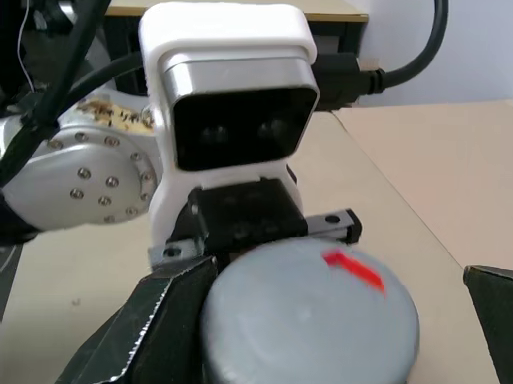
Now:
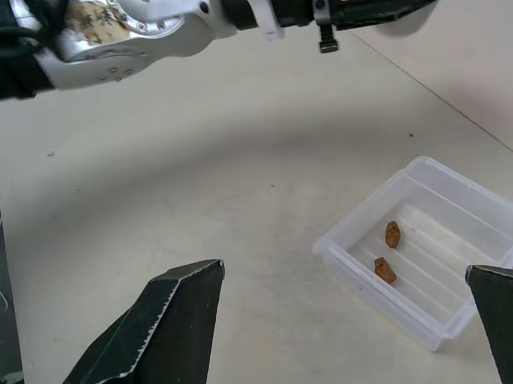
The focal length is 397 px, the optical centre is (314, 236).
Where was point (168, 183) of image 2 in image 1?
hidden
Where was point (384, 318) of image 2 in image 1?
out of view
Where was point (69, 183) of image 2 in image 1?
hidden
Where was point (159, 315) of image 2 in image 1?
on the gripper
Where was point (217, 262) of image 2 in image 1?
on the gripper
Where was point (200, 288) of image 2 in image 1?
on the gripper
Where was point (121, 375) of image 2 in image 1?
on the gripper
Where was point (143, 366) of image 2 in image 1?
on the gripper
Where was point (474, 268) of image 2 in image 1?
on the gripper
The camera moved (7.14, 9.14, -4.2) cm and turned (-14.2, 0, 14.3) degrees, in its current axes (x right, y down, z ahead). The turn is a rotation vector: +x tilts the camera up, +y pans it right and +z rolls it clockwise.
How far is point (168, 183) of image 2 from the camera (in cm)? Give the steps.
Same point in image 1: hidden, so can't triangulate
Depth by eye: about 34.1 cm
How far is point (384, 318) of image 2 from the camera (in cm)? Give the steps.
Same point in image 1: out of view, so can't triangulate
Depth by eye: about 26.3 cm
